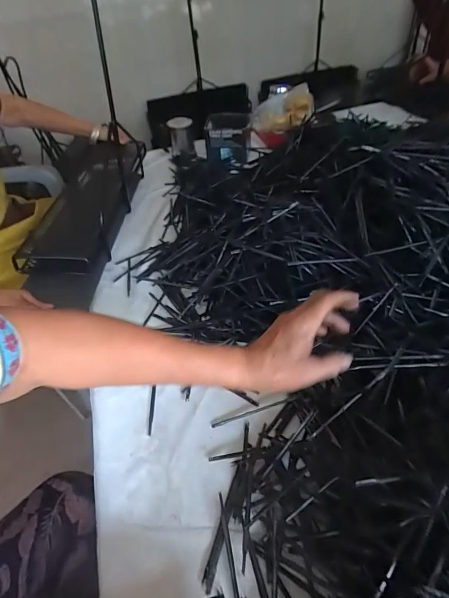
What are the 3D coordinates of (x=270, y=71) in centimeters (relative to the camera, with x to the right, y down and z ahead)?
(28.7, -142.6, 223.4)

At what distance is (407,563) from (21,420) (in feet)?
3.738

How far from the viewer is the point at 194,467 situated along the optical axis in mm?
474

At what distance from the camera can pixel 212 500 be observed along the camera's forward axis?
0.441m

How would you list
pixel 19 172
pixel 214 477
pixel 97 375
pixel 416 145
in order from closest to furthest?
pixel 97 375
pixel 214 477
pixel 416 145
pixel 19 172

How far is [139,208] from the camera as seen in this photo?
1.003 metres

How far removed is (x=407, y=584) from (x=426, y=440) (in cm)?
13.4

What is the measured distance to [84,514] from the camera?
0.454 metres

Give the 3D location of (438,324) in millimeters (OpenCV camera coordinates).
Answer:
(332, 39, 552)

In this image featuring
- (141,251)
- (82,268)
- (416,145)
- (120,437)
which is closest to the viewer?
(120,437)

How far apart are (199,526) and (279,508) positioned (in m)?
0.098

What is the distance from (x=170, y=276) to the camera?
75.8 centimetres

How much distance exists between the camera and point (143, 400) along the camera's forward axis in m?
0.555

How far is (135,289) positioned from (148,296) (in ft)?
0.121

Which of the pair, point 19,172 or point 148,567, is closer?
point 148,567

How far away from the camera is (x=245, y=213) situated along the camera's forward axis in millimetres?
739

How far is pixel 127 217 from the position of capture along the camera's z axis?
0.972m

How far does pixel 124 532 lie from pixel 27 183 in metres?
1.064

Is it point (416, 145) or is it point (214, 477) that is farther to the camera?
point (416, 145)

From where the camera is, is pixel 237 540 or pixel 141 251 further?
pixel 141 251

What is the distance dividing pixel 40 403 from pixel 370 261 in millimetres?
1056

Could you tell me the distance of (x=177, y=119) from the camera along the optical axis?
3.967 feet

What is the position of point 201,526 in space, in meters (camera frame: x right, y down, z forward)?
(-0.028, 0.270, 0.424)
